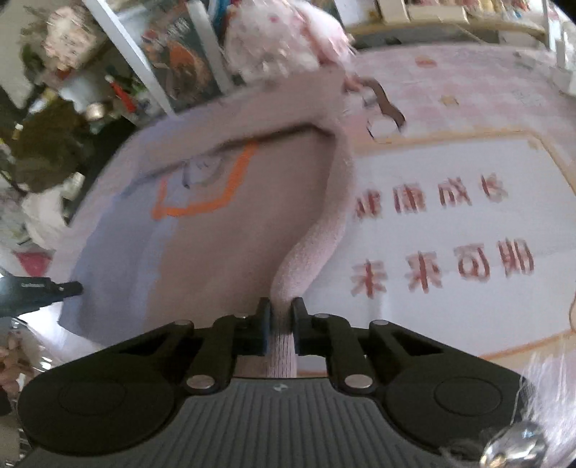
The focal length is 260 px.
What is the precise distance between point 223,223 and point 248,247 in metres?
0.047

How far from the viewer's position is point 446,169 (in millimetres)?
190

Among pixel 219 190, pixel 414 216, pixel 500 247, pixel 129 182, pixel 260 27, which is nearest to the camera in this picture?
pixel 500 247

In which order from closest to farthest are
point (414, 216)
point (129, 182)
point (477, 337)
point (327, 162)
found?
point (477, 337), point (414, 216), point (327, 162), point (129, 182)

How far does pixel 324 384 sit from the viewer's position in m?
0.055

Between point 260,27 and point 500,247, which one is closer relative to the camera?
point 500,247

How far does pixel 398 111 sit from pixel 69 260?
0.577 metres

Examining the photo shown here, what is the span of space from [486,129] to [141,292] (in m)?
0.377

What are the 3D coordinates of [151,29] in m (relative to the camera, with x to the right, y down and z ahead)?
(-0.283, -0.469, 0.410)

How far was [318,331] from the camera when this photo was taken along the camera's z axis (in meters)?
0.089

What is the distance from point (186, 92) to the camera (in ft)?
1.661

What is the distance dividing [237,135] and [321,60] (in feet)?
0.763

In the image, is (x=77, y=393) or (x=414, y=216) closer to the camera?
(x=77, y=393)

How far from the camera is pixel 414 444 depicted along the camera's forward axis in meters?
0.034

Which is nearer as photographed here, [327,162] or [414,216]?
[414,216]

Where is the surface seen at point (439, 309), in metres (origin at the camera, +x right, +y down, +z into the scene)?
(0.098, 0.042, 0.138)

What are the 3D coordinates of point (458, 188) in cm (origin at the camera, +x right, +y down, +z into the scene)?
(14.3, -4.0, 17.6)

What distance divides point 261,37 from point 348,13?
20.8 centimetres

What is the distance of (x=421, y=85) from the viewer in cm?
27.3

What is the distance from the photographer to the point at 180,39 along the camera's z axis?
410 mm

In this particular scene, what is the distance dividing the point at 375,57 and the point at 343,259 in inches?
15.51

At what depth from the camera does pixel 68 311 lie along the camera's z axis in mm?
289

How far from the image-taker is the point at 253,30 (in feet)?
1.174
